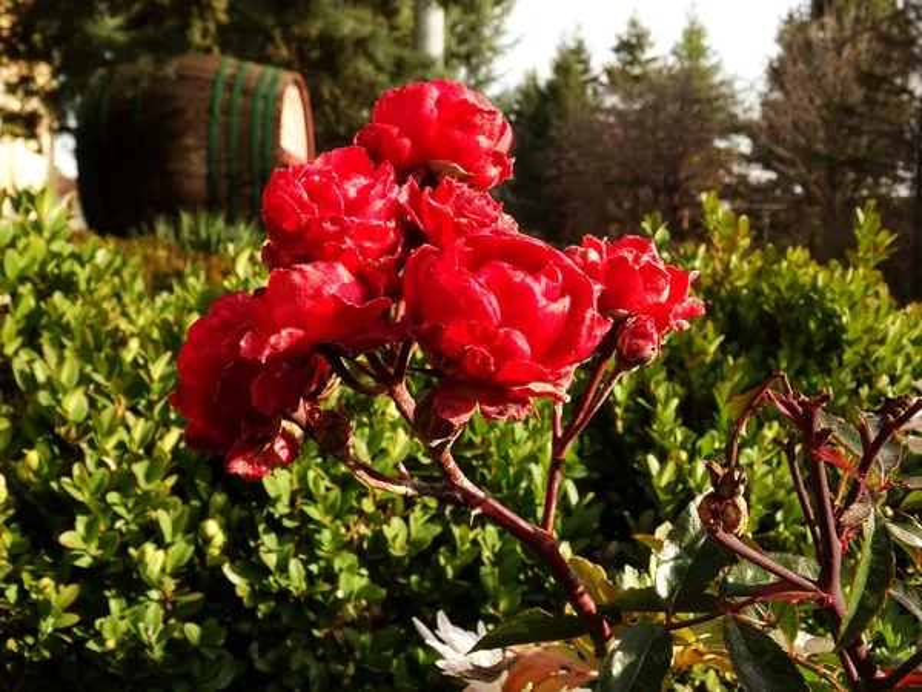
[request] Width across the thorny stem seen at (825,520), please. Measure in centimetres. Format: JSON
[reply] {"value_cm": 0.6}
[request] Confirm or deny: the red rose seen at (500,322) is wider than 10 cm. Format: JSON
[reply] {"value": false}
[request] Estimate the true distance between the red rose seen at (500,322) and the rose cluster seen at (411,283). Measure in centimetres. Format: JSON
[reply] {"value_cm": 3.1}
